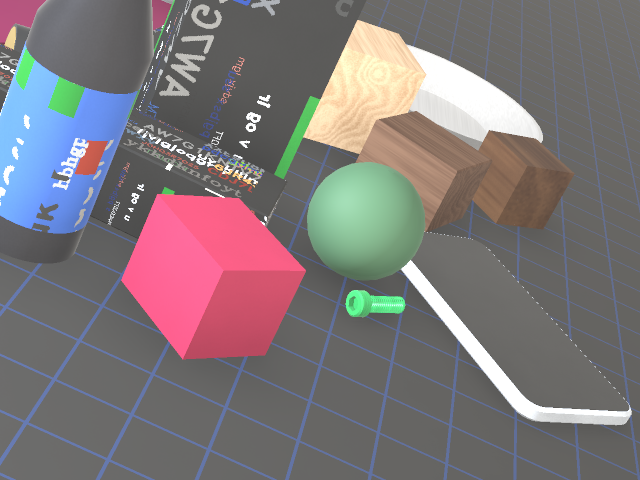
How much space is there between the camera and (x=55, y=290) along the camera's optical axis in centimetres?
54.7

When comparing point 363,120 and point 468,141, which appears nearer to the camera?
point 363,120

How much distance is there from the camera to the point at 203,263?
53.4 centimetres

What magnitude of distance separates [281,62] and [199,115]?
46 millimetres

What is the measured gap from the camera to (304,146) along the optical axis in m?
0.789

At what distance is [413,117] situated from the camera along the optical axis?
2.567 ft

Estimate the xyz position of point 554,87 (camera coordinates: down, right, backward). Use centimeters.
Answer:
(-12.5, 19.3, -112.9)

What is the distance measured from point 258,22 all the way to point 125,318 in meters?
0.156

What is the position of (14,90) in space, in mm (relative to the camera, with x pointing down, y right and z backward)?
(-58, -119, -536)

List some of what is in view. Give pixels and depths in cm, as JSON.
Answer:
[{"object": "block", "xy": [428, 163], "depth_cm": 74.4}, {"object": "bolt", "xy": [372, 304], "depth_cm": 63.4}]

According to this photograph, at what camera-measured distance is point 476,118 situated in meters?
0.953

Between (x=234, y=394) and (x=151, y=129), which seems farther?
(x=151, y=129)

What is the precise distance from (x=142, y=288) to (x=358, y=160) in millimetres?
232

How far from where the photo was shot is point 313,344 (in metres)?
0.596

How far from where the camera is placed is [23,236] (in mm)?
551

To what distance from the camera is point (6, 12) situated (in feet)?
2.481

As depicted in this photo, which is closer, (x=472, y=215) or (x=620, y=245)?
(x=472, y=215)

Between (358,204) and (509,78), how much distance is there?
0.494 metres
